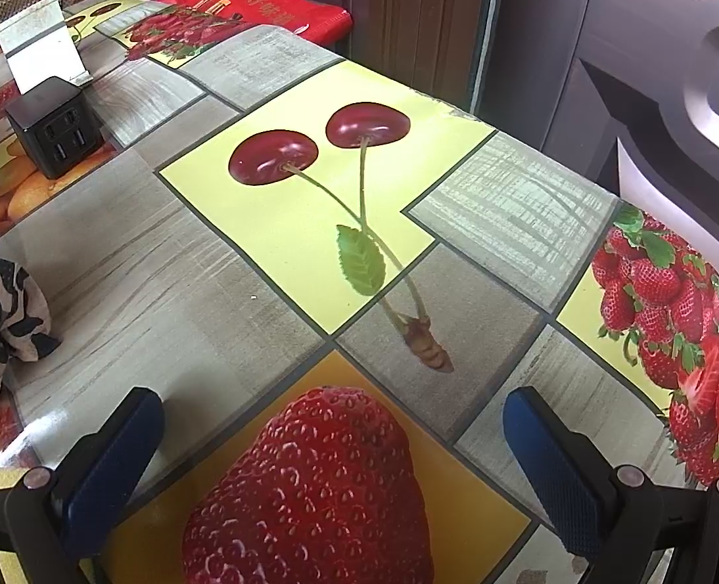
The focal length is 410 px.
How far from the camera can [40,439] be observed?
0.312ft

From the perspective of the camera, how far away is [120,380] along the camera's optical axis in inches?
4.31

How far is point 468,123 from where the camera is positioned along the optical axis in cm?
16.8

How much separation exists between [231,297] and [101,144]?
141 millimetres

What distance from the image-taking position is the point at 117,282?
130mm

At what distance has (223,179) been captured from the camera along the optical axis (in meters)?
0.157

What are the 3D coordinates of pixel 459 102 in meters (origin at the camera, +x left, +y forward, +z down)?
(-0.088, 0.315, -0.161)

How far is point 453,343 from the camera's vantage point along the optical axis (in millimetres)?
115

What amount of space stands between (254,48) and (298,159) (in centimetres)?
11.6

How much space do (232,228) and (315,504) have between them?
0.099 meters

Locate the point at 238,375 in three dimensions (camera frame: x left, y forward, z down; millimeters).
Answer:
(35, 112, 24)

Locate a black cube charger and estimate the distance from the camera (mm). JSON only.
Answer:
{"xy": [54, 131], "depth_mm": 150}

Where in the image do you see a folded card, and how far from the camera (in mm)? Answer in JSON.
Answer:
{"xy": [35, 46], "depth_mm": 186}

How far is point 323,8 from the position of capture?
18.68 inches

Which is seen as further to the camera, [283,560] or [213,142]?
[213,142]

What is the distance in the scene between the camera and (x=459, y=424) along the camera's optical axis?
0.102 metres

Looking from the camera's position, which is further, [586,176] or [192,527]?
[586,176]

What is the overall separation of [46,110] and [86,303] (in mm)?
112

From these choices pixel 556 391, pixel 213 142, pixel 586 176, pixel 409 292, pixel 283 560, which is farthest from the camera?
pixel 586 176
